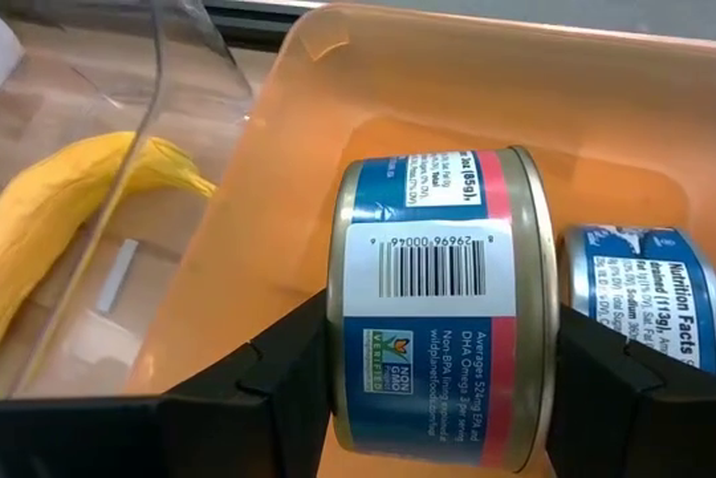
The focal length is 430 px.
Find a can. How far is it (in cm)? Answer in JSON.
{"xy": [443, 299], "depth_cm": 8.2}
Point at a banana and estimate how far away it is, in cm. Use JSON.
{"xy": [52, 197], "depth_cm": 22.0}
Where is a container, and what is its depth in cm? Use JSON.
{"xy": [667, 130], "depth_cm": 18.0}
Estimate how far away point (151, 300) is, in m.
0.23
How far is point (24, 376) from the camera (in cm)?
23.1
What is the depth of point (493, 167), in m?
0.10
